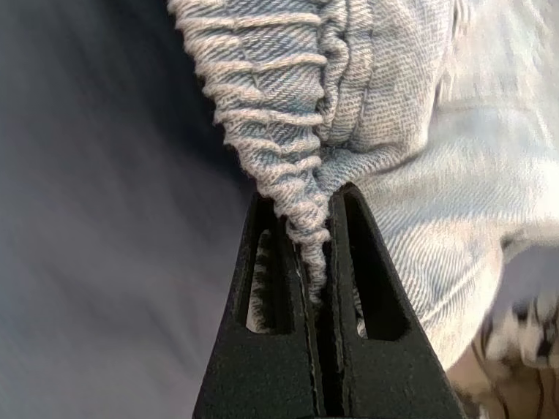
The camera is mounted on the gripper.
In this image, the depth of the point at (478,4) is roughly 7 inches.
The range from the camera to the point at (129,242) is 6 inches.
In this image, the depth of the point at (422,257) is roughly 5 inches.
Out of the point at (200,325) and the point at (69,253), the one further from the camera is the point at (200,325).
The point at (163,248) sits 6 inches from the camera.
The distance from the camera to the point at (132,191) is 6 inches.
